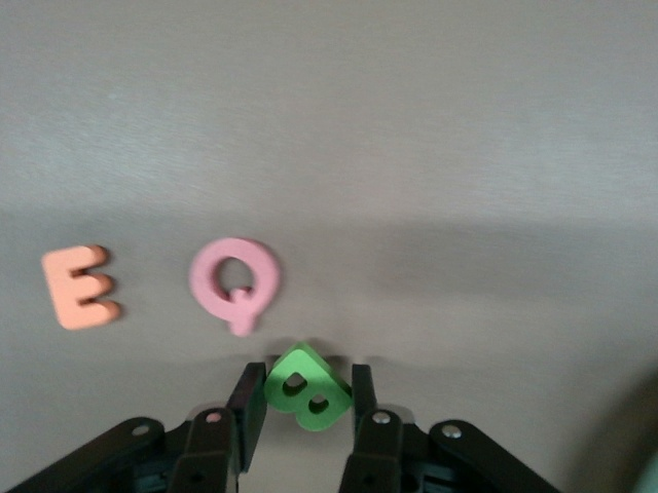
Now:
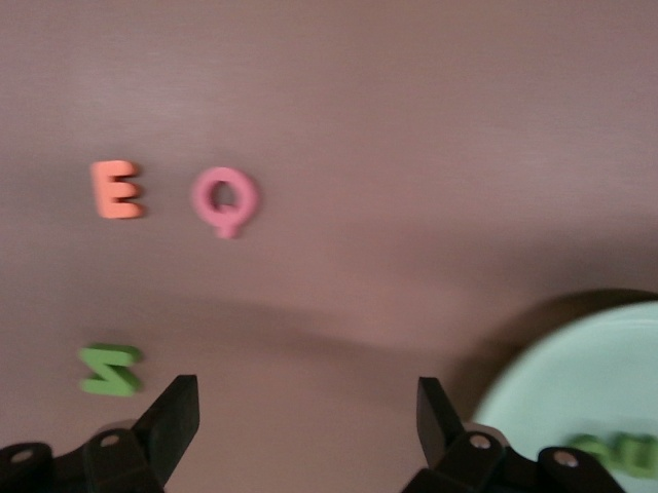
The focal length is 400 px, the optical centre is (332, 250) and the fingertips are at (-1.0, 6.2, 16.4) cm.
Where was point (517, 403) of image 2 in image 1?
out of view
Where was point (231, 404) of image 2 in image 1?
out of view
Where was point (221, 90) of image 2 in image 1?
[213, 135]
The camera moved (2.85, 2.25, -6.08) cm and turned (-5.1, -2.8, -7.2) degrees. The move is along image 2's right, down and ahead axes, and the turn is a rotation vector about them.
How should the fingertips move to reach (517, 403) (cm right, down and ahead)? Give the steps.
Match in image 1: out of view, so can't triangulate
Depth by eye: about 22.9 cm
Right of the camera = (x - centre x) * depth / focal length = (517 - 332) * 22.9 / 400 = 10.6 cm
Down from the camera = (y - centre y) * depth / focal length = (403 - 250) * 22.9 / 400 = 8.8 cm
From the fingertips = (right, down, depth) - fingertips = (10.6, 8.8, 22.9) - (-1.0, 6.2, 16.4) = (11.6, 2.6, 6.5) cm
Between the fingers? no
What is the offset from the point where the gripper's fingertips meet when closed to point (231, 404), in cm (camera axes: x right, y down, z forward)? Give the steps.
Match in image 1: out of view, so can't triangulate
Depth by eye: about 24.9 cm
Right of the camera = (x - centre x) * depth / focal length = (231 - 332) * 24.9 / 400 = -6.3 cm
Down from the camera = (y - centre y) * depth / focal length = (404 - 250) * 24.9 / 400 = 9.6 cm
From the fingertips = (right, down, depth) - fingertips = (-6.3, 9.6, 24.9) - (-1.0, 6.2, 16.4) = (-5.3, 3.4, 8.5) cm
Between the fingers? no
